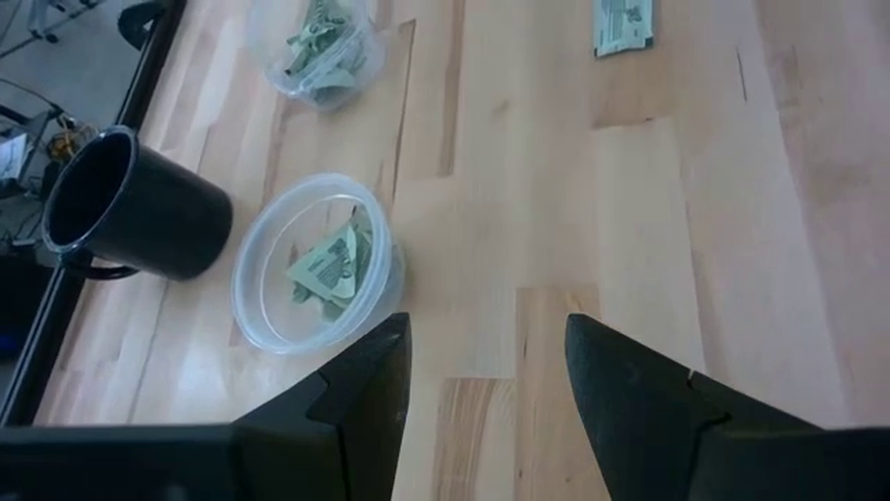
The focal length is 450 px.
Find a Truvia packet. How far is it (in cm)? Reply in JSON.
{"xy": [622, 22], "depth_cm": 27.5}
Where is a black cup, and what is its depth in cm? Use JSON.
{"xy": [136, 215], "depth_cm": 30.7}
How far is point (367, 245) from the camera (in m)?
0.26
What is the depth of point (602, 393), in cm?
8.6
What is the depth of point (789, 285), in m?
0.19
